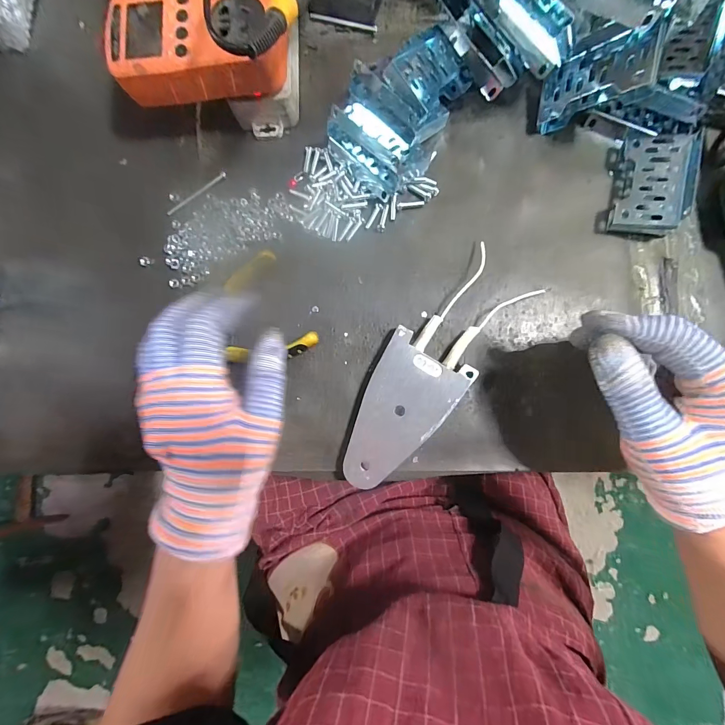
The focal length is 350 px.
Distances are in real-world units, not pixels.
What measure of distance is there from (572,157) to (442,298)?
0.548 feet

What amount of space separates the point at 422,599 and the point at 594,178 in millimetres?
369

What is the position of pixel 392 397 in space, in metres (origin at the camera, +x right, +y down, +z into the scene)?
(0.024, 0.028, 0.277)

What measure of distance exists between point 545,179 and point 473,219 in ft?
0.232

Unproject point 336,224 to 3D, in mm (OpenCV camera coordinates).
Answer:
(-22, -119, 297)

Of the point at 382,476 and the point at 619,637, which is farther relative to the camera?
the point at 619,637

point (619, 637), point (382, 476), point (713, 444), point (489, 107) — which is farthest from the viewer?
point (619, 637)

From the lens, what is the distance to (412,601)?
258 millimetres

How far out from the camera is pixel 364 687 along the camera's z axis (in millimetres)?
192

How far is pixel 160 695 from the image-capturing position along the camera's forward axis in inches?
8.65

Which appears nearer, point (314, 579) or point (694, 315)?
point (694, 315)

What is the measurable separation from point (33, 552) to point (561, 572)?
1615 millimetres

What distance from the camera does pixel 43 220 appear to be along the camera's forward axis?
327 millimetres

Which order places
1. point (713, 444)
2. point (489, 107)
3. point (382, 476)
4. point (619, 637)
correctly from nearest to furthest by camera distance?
point (713, 444) < point (382, 476) < point (489, 107) < point (619, 637)

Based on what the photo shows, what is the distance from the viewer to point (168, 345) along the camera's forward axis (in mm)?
194

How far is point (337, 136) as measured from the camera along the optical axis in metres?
0.286

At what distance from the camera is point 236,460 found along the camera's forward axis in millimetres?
195

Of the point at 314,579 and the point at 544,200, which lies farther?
the point at 314,579

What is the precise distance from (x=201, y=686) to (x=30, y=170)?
470 mm

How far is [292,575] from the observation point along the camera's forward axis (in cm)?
38.2

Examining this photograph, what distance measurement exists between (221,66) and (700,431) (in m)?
0.384

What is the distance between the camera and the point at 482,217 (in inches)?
11.66

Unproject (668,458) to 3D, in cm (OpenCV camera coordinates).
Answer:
(16.4, 5.1, 18.5)
